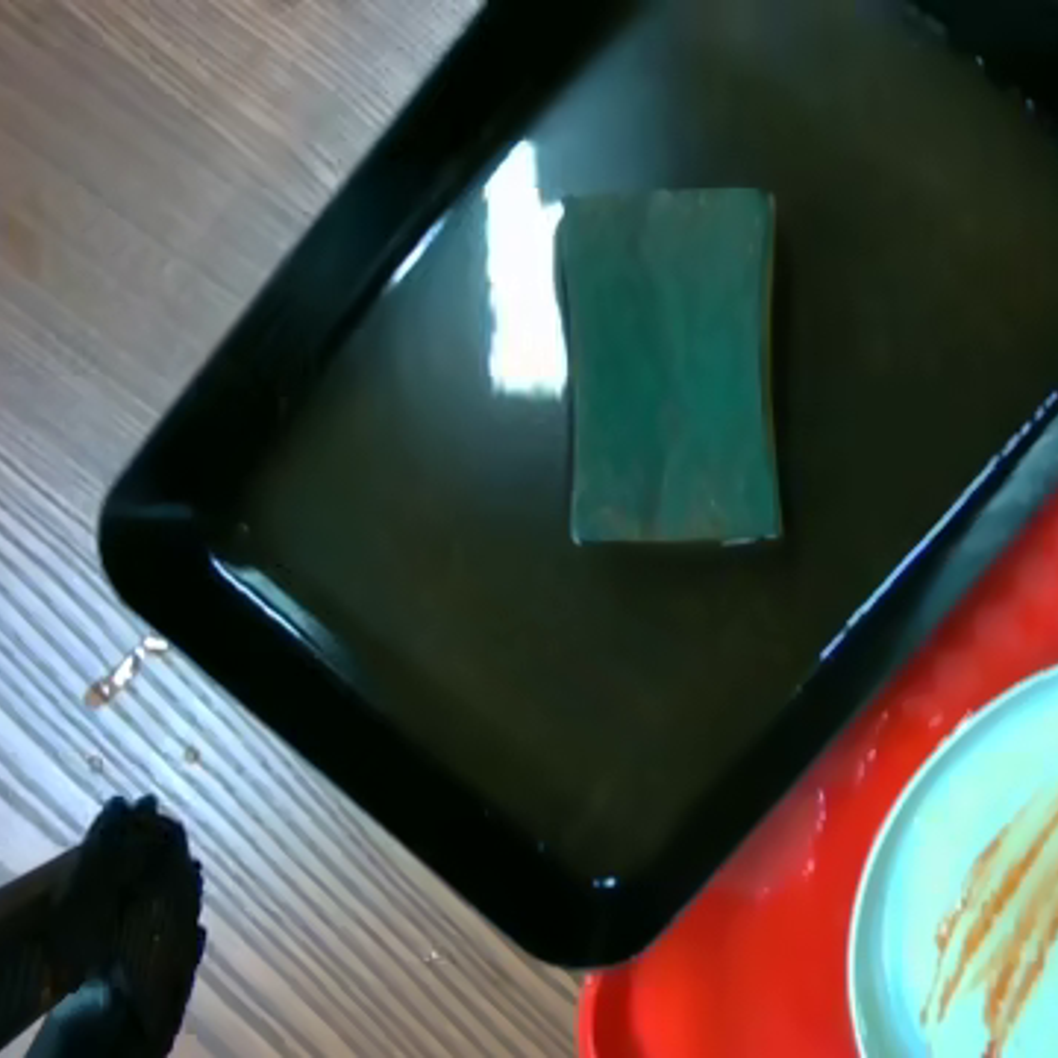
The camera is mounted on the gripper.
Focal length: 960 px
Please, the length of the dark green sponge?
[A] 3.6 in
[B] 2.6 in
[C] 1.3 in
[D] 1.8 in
A
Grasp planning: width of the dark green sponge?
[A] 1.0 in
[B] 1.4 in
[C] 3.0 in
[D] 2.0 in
D
